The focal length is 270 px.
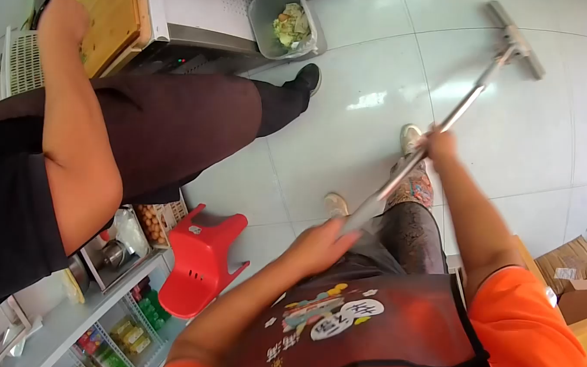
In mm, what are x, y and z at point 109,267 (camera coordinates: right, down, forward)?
(-1099, 469, 1238)

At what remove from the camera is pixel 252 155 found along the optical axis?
4.504 ft

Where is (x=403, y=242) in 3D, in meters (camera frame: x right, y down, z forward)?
(0.245, 0.131, 0.550)

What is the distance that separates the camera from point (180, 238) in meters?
1.311

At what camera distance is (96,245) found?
1.176 meters

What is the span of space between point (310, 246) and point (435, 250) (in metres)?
0.311

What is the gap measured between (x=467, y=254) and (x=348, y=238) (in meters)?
0.199

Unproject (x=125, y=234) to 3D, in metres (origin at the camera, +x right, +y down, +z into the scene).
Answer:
(-0.972, 0.273, 1.292)

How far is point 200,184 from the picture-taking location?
4.976 ft

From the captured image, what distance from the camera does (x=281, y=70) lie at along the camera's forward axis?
3.780 feet

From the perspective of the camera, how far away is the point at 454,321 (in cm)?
18.4

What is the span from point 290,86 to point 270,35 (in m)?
0.226

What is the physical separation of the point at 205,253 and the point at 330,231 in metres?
1.044

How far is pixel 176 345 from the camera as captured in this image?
0.308 m

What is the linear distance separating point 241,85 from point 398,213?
512mm

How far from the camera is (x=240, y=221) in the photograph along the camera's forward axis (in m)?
1.371

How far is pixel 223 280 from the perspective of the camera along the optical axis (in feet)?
4.382
